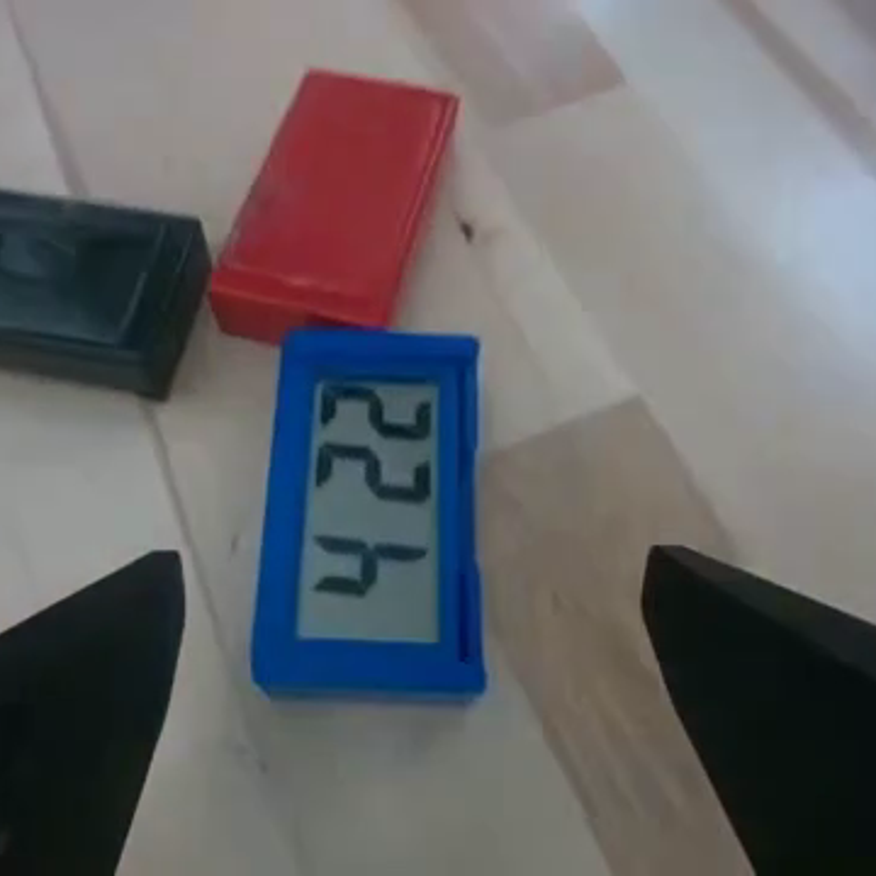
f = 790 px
Question: Imagine a barrier running down the left edge of the frame. Which would be nearer to it sideways, the red block at x=337, y=200 or the black block at x=27, y=283?
Answer: The black block.

Question: Scrolling through this picture from its lower end, which of the blue clock or the red block at x=337, y=200 do you come across first?
Answer: The blue clock.

Question: Suppose you tipped the photo onto its side so its top edge faced right. Which of the blue clock or the black block at x=27, y=283 would sit nearer the left edge?
Answer: The blue clock.

Question: Would a robot be mistaken if it reported that the red block at x=337, y=200 appears right of the black block at x=27, y=283 in the camera image?
Answer: No.

